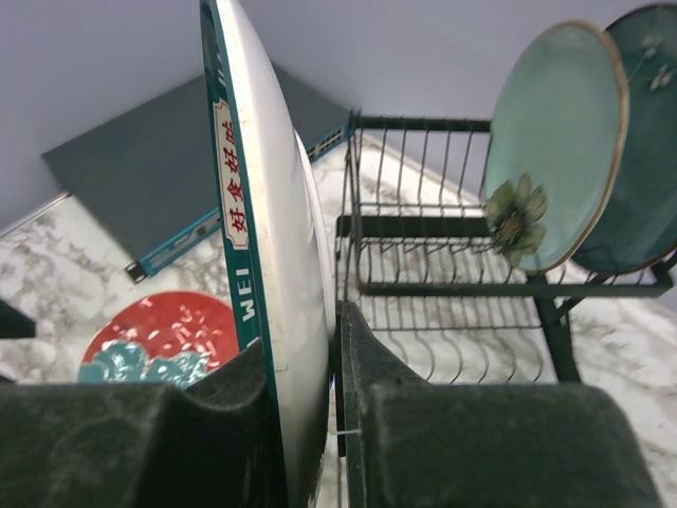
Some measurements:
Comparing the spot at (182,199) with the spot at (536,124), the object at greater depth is the spot at (182,199).
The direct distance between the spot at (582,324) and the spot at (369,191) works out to 383 mm.
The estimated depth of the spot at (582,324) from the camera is 589 mm.
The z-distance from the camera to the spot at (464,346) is 551 mm.
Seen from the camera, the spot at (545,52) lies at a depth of 335 mm.
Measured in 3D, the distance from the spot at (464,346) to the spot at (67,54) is 718 mm.
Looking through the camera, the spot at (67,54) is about 615 mm away.
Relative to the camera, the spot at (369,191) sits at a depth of 710 mm.
